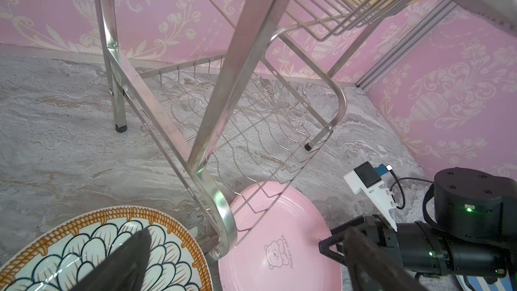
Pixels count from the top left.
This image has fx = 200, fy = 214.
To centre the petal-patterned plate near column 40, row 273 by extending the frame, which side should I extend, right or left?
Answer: left
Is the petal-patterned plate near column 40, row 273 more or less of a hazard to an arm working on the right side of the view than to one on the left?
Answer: less
